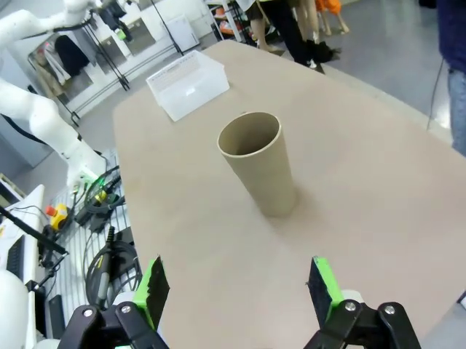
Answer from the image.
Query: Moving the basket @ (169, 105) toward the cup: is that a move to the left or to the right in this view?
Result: right
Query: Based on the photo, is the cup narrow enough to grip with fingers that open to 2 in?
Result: no
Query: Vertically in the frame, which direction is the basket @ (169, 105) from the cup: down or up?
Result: up
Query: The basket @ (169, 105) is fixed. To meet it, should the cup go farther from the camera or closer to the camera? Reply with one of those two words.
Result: farther
